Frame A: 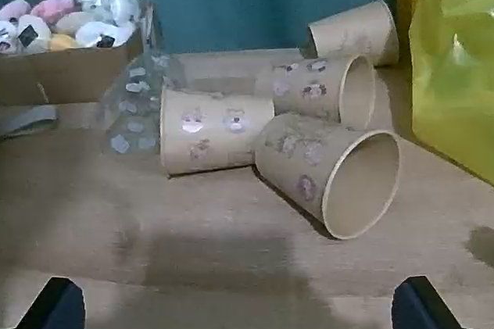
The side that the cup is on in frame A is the right.
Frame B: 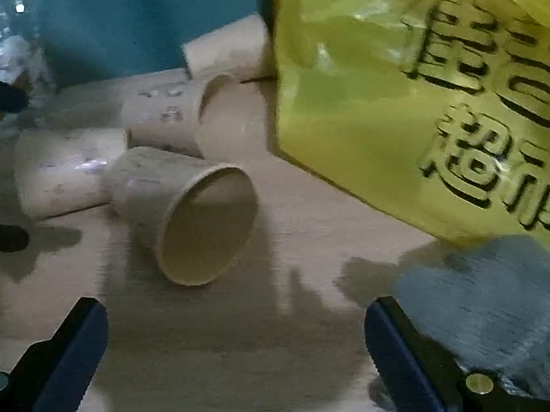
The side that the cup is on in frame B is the left.
